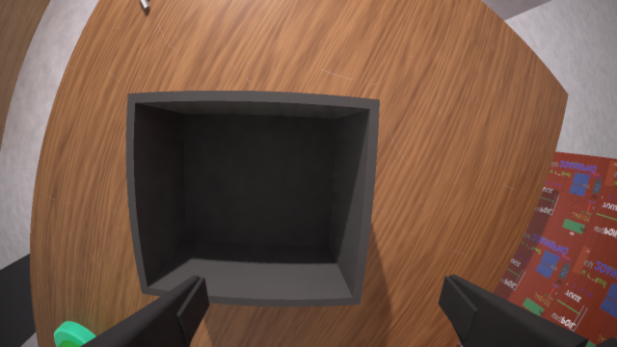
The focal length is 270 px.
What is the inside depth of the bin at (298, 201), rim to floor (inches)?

Approximately 3.1 inches.

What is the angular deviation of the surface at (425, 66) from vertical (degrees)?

Approximately 90°.

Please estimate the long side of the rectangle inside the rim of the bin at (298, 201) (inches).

Approximately 4.6 inches.

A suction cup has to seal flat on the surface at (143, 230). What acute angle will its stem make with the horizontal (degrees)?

Approximately 2°.

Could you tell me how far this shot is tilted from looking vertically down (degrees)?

Approximately 10°.

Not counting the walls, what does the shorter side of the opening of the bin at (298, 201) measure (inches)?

Approximately 4.0 inches.

